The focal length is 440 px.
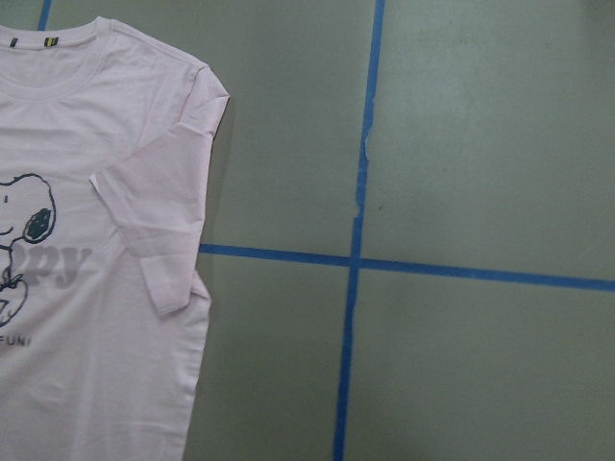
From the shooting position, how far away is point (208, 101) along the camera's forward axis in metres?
0.486

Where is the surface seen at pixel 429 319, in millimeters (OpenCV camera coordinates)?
(113, 85, 417)

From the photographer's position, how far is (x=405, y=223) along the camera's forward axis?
436 mm

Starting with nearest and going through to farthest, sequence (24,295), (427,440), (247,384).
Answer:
(427,440)
(247,384)
(24,295)

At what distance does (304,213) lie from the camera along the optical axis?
45.1 cm

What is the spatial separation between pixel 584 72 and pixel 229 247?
0.397m

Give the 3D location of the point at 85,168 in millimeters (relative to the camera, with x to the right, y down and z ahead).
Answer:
(-247, -67, 491)

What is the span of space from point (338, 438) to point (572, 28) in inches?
18.37

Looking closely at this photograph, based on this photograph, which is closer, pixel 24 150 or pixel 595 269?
pixel 595 269

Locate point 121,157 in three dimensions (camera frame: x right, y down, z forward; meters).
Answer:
(-0.206, -0.078, 0.489)

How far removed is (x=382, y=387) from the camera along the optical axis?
1.348ft

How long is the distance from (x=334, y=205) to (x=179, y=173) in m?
0.170

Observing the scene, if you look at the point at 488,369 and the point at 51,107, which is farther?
the point at 51,107

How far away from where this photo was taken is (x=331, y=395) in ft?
1.362

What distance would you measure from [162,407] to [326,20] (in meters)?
0.437

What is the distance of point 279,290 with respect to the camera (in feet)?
1.442

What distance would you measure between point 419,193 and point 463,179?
0.148 feet

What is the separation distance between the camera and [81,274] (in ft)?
1.524

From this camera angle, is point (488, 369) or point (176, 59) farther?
point (176, 59)

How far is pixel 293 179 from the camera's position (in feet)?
1.505

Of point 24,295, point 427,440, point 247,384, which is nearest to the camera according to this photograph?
point 427,440

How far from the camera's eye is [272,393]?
16.61 inches

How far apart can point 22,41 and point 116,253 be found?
0.296 meters
